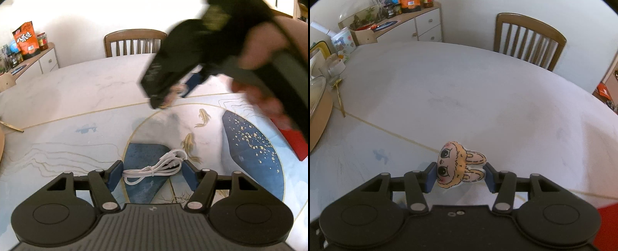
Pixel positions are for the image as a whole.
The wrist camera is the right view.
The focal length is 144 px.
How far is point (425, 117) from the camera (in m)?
0.226
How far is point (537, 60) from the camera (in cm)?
77.3
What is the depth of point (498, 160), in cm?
18.9
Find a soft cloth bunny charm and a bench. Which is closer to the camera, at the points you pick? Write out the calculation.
Soft cloth bunny charm: at (456, 166), depth ~ 12.6 cm
Bench: at (464, 92), depth ~ 25.4 cm
Comparison: 12.6 < 25.4
Closer: soft cloth bunny charm
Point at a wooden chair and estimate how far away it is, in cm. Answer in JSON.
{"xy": [531, 27], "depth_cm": 61.2}
